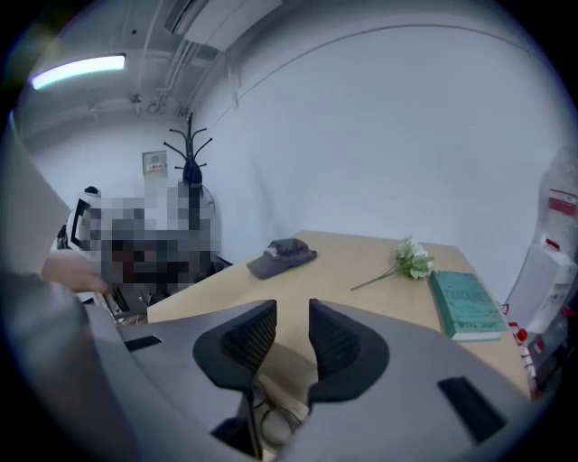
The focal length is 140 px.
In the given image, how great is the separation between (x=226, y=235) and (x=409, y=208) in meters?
2.307

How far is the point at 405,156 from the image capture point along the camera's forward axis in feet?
1.949

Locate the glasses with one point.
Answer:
(270, 422)

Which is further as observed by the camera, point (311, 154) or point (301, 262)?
point (311, 154)

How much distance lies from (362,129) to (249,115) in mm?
1160

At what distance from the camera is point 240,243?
190.4cm

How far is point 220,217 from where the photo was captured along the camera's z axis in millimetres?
2075

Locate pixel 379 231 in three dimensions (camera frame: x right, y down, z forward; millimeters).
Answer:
(580, 4, 806)

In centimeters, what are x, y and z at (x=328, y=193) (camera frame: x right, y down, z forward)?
(26.9, -27.0, 95.2)

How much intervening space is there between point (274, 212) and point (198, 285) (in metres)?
0.968

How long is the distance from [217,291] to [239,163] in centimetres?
145.2

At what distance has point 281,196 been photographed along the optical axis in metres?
1.215

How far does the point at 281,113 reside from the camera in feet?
3.164

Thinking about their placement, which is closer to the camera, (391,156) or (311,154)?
(391,156)

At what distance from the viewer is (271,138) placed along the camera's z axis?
1.097 meters

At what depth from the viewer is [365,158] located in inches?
28.97

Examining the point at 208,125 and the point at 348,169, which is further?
the point at 208,125

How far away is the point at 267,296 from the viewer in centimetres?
41.2
